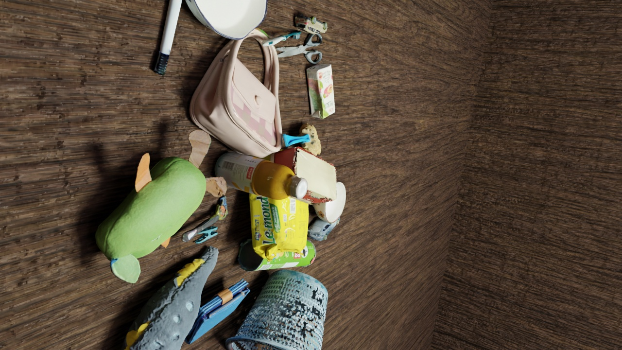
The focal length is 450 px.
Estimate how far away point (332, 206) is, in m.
1.18
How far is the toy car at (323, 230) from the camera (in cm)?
123.0
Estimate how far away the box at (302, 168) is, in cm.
92.3
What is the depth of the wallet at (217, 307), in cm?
89.7
